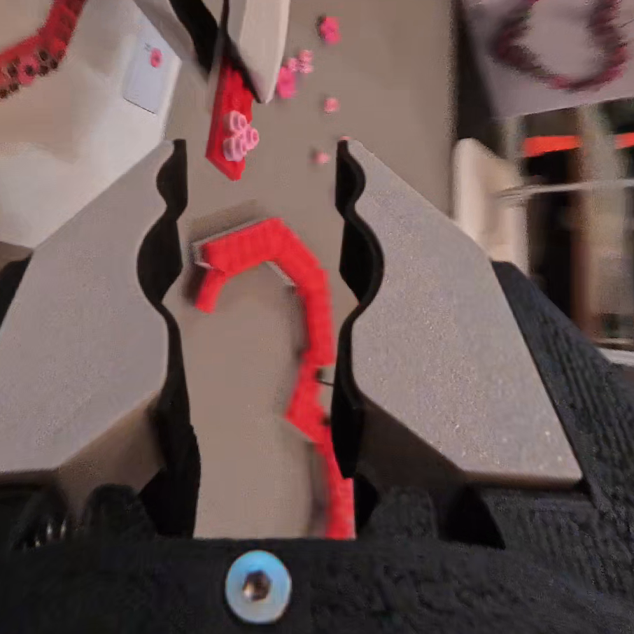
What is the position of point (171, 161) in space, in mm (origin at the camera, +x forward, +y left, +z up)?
(116, 32, 35)

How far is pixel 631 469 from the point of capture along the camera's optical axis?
0.072 m

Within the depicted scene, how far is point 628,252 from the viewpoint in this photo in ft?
6.723

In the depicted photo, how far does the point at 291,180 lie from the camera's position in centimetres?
27.5

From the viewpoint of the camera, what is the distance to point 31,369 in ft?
0.247

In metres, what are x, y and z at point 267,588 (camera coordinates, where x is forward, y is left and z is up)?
(0.059, 0.005, -0.024)

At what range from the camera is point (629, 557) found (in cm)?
6.6

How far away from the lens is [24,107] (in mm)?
158

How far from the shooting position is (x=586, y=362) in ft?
0.272

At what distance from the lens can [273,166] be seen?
26.4cm

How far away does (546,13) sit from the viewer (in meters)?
0.452
